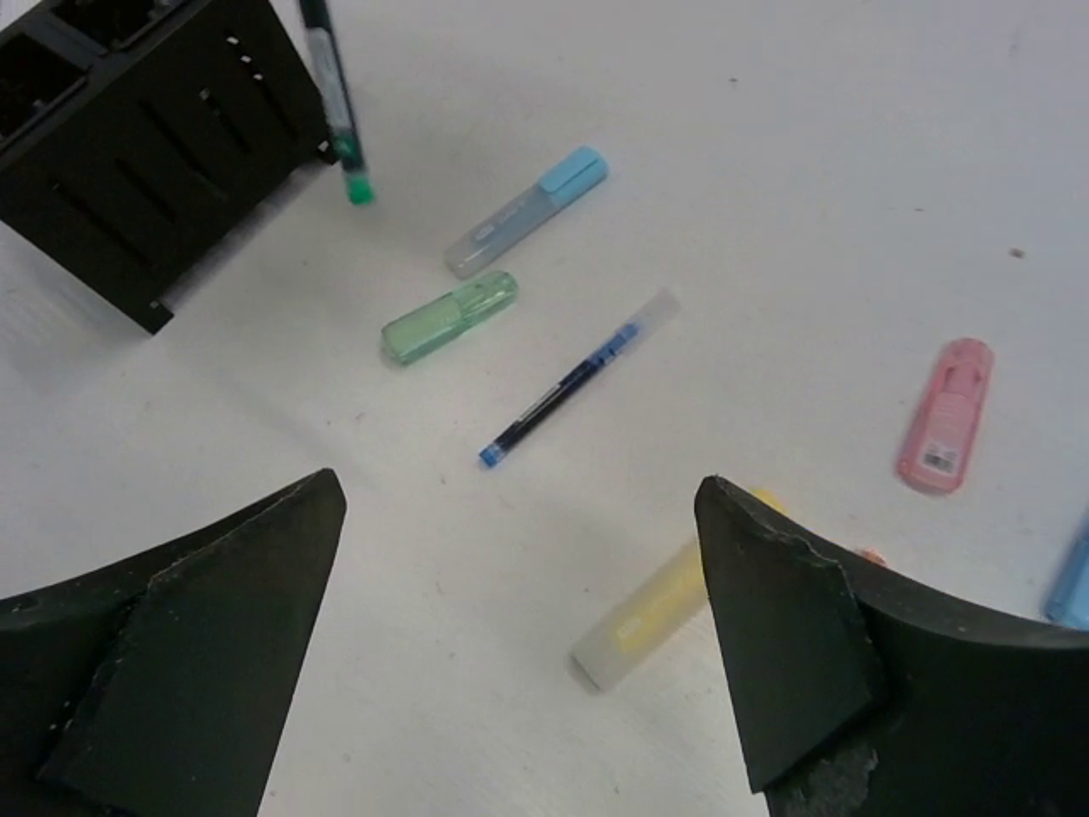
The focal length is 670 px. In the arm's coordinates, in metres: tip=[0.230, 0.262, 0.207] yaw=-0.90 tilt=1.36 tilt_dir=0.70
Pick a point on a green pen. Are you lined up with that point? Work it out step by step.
Green pen: at (414, 336)
Spot straight below the gripper: (595, 632)
Error right in the image: about -0.099 m
Error up in the image: about 0.165 m
Image right, in the arm's axes = (cos(yaw), sin(yaw)) = (cos(-0.90), sin(-0.90)) = (0.622, -0.783)
Image up, in the arm's axes = (-sin(yaw), cos(yaw)) = (0.783, 0.622)
Move = error right * image right + error up * image up = -0.099 * (0.622, -0.783) + 0.165 * (0.783, 0.622) = (0.068, 0.180) m
Target = tip + move = (0.230, 0.262) + (0.068, 0.180) = (0.298, 0.442) m
Distance to move = sqrt(0.068^2 + 0.180^2) = 0.192 m
Lined up (within 0.02 m)? 0.192 >= 0.02, so no
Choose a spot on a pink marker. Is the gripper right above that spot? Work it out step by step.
Pink marker: at (936, 455)
Spot straight below the gripper: (595, 632)
Error right in the image: about 0.164 m
Error up in the image: about 0.074 m
Image right, in the arm's axes = (cos(yaw), sin(yaw)) = (cos(-0.90), sin(-0.90)) = (0.622, -0.783)
Image up, in the arm's axes = (-sin(yaw), cos(yaw)) = (0.783, 0.622)
Move = error right * image right + error up * image up = 0.164 * (0.622, -0.783) + 0.074 * (0.783, 0.622) = (0.160, -0.082) m
Target = tip + move = (0.230, 0.262) + (0.160, -0.082) = (0.390, 0.180) m
Distance to move = sqrt(0.160^2 + (-0.082)^2) = 0.180 m
Lined up (within 0.02 m)? 0.180 >= 0.02, so no
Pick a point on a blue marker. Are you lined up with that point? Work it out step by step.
Blue marker: at (664, 305)
Spot straight below the gripper: (595, 632)
Error right in the image: about 0.046 m
Error up in the image: about 0.180 m
Image right, in the arm's axes = (cos(yaw), sin(yaw)) = (cos(-0.90), sin(-0.90)) = (0.622, -0.783)
Image up, in the arm's axes = (-sin(yaw), cos(yaw)) = (0.783, 0.622)
Move = error right * image right + error up * image up = 0.046 * (0.622, -0.783) + 0.180 * (0.783, 0.622) = (0.170, 0.076) m
Target = tip + move = (0.230, 0.262) + (0.170, 0.076) = (0.400, 0.338) m
Distance to move = sqrt(0.170^2 + 0.076^2) = 0.186 m
Lined up (within 0.02 m)? 0.186 >= 0.02, so no
